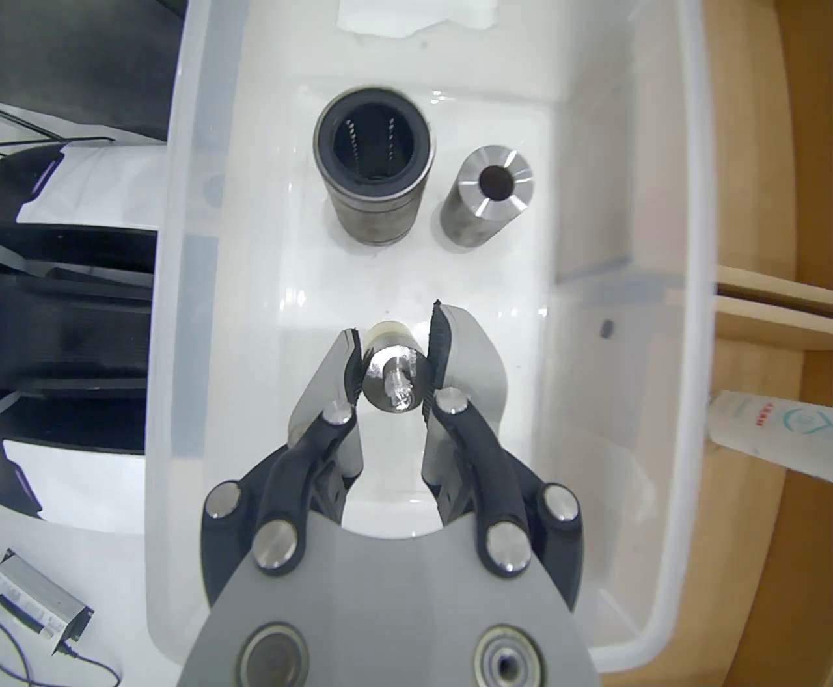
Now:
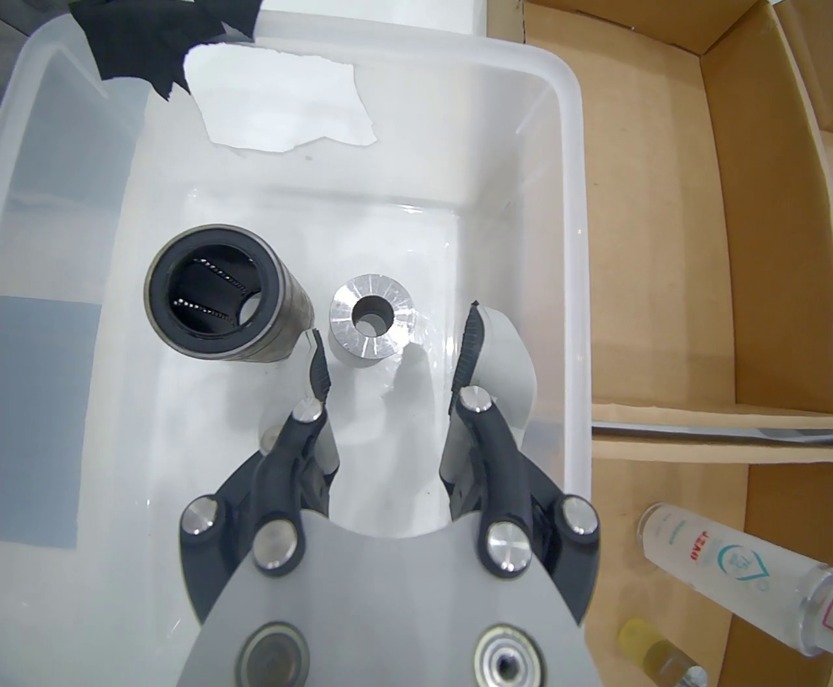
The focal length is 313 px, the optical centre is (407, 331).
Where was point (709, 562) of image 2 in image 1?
[775, 424]
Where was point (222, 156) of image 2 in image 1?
[343, 45]
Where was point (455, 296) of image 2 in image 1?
[550, 187]
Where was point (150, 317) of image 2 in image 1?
[323, 165]
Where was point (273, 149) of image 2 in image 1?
[394, 35]
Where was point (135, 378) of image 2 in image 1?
[263, 257]
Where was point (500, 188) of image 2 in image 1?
[607, 73]
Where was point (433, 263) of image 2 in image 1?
[526, 158]
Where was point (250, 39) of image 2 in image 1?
out of view
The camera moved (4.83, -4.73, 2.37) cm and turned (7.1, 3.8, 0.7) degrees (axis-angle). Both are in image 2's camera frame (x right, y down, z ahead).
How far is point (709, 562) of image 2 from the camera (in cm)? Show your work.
Match in image 1: (775, 424)
Lens distortion: too large to triangulate
Estimated depth ≈ 14.4 cm
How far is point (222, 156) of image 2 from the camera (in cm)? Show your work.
Match in image 1: (343, 45)
Lens distortion: too large to triangulate
Estimated depth ≈ 16.1 cm
